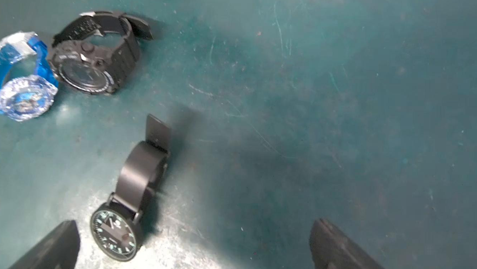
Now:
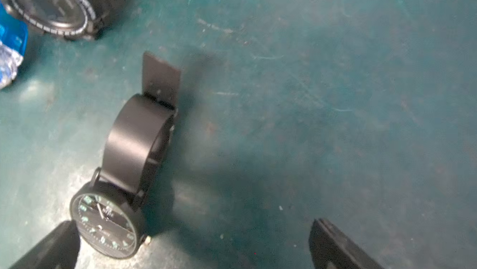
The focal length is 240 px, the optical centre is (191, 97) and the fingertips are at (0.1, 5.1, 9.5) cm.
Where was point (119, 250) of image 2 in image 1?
[123, 255]
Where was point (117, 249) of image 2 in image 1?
[122, 254]
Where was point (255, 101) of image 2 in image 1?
[227, 148]
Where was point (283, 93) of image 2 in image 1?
[247, 142]
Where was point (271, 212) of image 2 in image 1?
[235, 232]
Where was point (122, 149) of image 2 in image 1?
[129, 180]
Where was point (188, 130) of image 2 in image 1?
[178, 167]
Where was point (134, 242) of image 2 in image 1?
[134, 249]
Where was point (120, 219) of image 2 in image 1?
[125, 231]
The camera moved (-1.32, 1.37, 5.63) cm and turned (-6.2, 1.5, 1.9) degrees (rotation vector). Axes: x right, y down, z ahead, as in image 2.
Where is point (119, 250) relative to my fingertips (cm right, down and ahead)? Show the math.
In image 1: (123, 255)
Lens distortion: small, but non-square pixels can throw off triangulation
Depth by eye: about 12.0 cm
Right of the camera: about -3.6 cm
Down from the camera: about 7.1 cm
Offset = (right, down, depth) - fingertips = (-3.6, 7.1, 12.0) - (0.1, 5.1, 9.5) = (-3.7, 2.0, 2.5) cm
Would closing now pinch that exact spot? no
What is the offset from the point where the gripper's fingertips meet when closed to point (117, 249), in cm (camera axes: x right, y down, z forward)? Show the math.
In image 1: (122, 254)
Lens distortion: small, but non-square pixels can throw off triangulation
Depth by eye: about 12.0 cm
Right of the camera: about -3.7 cm
Down from the camera: about 7.1 cm
Offset = (right, down, depth) - fingertips = (-3.7, 7.1, 12.0) - (0.1, 5.1, 9.5) = (-3.8, 2.0, 2.5) cm
Would closing now pinch that exact spot? no
